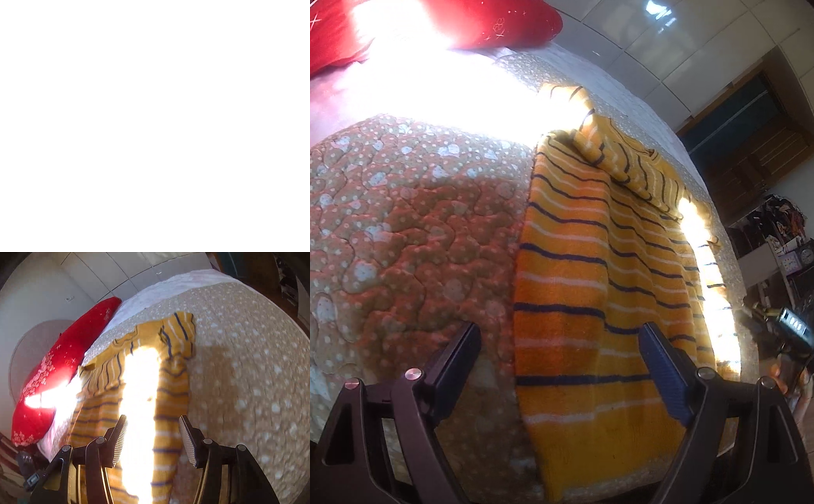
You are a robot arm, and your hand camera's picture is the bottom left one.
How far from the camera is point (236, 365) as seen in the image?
0.17 metres

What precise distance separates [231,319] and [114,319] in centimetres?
81.4

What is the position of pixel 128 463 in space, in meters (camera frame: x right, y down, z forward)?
(-0.040, 0.128, 0.146)

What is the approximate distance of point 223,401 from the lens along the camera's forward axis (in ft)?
0.49

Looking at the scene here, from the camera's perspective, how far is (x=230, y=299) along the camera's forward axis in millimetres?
269

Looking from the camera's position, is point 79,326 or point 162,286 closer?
point 79,326

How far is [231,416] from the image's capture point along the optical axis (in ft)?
0.43

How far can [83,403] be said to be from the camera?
1.055 ft

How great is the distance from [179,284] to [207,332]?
639mm

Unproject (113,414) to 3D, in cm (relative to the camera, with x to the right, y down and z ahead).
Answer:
(-8.5, 7.3, 22.6)

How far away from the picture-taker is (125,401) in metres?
0.22

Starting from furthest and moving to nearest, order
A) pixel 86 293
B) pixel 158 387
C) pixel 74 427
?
pixel 86 293, pixel 74 427, pixel 158 387

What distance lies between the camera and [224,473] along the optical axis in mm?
93

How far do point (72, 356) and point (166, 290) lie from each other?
0.71 metres

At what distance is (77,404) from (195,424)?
38.2cm

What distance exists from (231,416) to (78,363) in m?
0.72

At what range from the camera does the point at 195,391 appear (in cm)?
18.2

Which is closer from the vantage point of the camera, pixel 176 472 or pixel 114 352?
pixel 176 472

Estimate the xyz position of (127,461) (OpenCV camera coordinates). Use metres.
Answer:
(-0.042, 0.126, 0.149)

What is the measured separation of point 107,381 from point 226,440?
0.915 feet

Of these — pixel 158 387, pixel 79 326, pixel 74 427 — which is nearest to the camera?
pixel 158 387

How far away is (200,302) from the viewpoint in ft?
1.07

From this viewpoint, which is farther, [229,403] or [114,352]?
[114,352]
